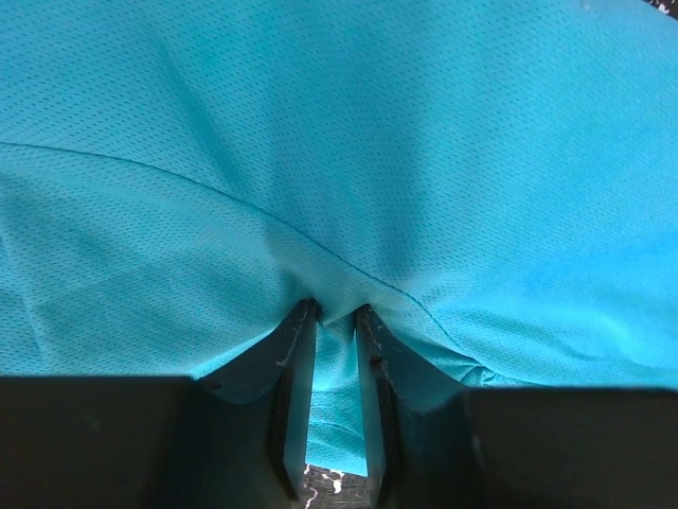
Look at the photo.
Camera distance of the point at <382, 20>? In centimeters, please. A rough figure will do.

10

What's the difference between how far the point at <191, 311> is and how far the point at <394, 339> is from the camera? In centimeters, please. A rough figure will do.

3

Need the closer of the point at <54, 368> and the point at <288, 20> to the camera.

point at <288, 20>

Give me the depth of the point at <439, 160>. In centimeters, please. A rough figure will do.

12

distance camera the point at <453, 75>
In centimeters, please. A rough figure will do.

11

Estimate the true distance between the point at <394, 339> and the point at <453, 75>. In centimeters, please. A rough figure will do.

7

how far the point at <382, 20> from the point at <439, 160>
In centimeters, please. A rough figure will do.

4

